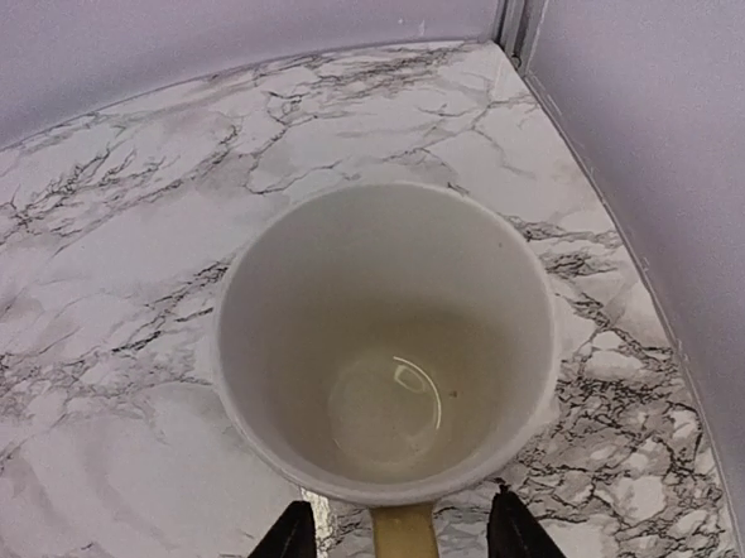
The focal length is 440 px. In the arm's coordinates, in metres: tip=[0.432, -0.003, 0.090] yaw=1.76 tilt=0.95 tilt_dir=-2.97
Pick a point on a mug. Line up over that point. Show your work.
Mug: at (387, 356)
Where the gripper would land: (396, 520)
Offset right in the picture: about -0.002 m
Offset up in the picture: about 0.066 m
Picture right, in the arm's axes = (cos(yaw), sin(yaw)) = (cos(1.76), sin(1.76)) = (-0.188, 0.982)
Picture up, in the arm's axes = (-sin(yaw), cos(yaw)) = (-0.982, -0.188)
Move = offset right * picture right + offset up * picture up = -0.002 * (-0.188, 0.982) + 0.066 * (-0.982, -0.188) = (-0.064, -0.014) m
Target = tip + move = (0.432, -0.003) + (-0.064, -0.014) = (0.368, -0.017) m
Distance to move = sqrt((-0.064)^2 + (-0.014)^2) = 0.066 m
Lined up before moving (within 0.02 m)? 0.066 >= 0.02, so no
